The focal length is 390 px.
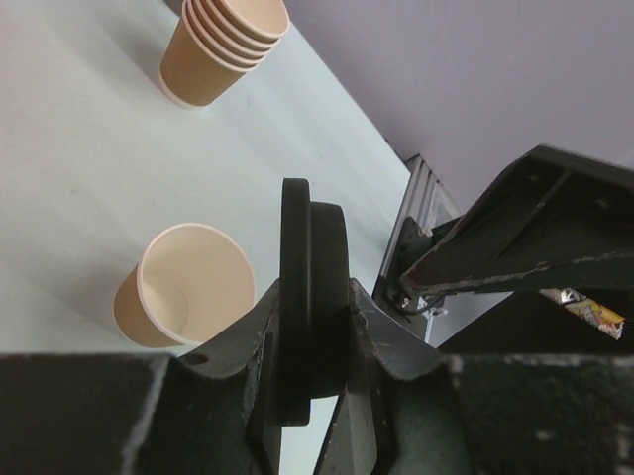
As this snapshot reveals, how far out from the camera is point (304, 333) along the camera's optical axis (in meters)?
0.110

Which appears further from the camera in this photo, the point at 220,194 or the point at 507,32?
the point at 507,32

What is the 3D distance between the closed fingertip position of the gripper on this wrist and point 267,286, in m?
0.283

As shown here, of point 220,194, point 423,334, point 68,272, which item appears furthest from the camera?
point 423,334

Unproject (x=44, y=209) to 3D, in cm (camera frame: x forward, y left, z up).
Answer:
(29.7, 21.4, 2.4)

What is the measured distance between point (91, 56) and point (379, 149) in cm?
49.2

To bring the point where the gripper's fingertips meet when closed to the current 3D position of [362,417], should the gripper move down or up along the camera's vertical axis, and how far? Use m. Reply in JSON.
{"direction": "down", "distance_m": 0.023}

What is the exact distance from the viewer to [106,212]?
33.0 centimetres

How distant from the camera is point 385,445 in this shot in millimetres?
66

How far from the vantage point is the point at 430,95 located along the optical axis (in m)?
0.762

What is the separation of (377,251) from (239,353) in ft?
1.753

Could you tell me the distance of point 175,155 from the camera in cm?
40.2

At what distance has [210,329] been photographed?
307 millimetres

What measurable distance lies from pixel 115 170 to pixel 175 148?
7.3 cm

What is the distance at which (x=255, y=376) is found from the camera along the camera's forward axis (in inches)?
2.86

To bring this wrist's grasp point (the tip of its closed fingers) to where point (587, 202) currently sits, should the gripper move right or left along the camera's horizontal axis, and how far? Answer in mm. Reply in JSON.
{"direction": "right", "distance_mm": 111}

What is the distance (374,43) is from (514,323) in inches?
26.43

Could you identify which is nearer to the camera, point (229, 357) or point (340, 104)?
point (229, 357)

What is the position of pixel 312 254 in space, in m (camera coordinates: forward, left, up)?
(0.122, 0.002, -0.004)

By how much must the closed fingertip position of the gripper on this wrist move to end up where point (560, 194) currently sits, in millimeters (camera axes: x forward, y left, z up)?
(8, -100, 37)

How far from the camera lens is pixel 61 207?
0.306 meters

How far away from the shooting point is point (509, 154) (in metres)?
0.783

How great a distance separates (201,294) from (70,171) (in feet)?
0.491

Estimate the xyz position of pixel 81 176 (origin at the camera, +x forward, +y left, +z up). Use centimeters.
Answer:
(32.6, 20.3, 5.4)

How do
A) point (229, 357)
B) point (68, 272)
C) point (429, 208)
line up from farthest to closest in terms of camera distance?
point (429, 208), point (68, 272), point (229, 357)

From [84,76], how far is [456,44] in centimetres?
60.5

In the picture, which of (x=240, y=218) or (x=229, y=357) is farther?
(x=240, y=218)
